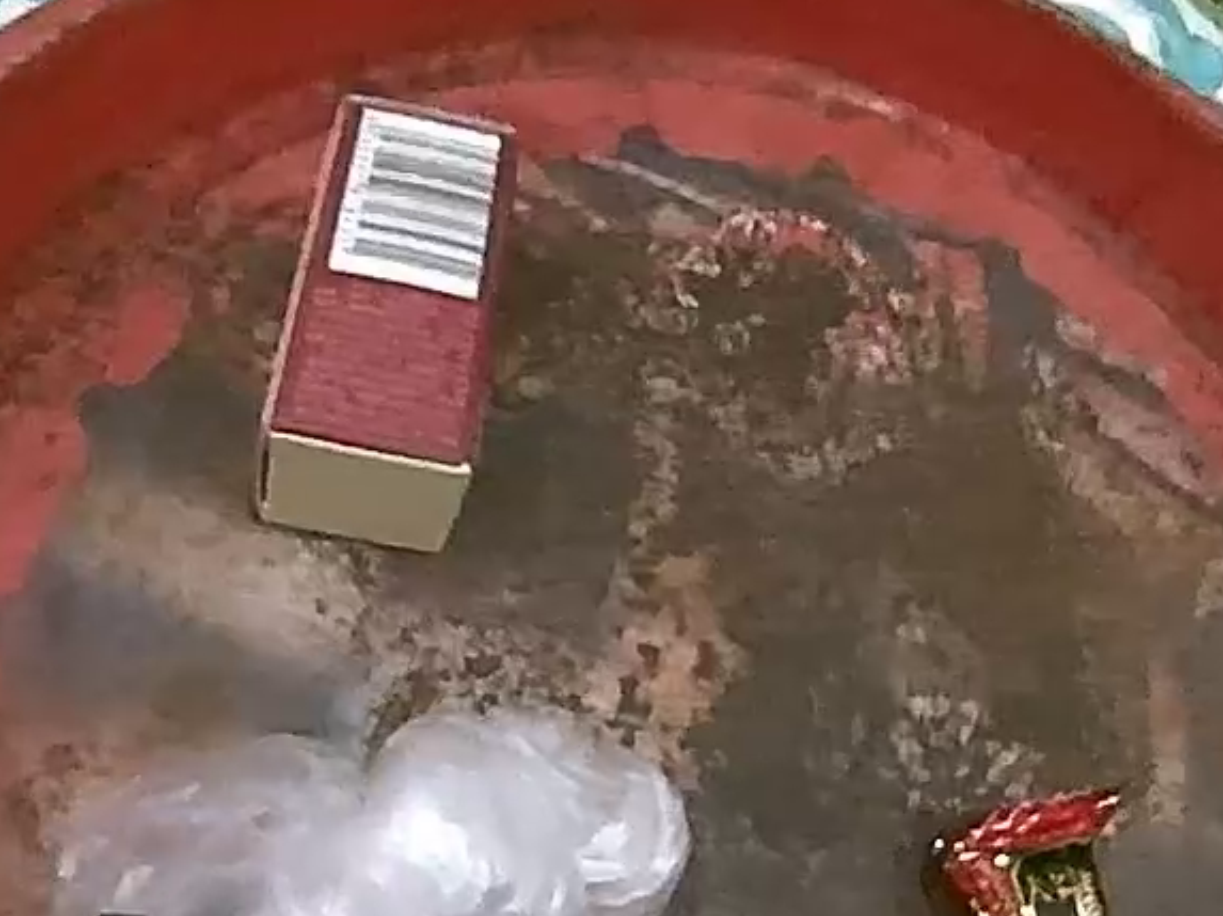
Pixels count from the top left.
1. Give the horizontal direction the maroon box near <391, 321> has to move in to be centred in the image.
right
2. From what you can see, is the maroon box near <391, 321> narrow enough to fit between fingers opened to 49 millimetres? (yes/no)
yes
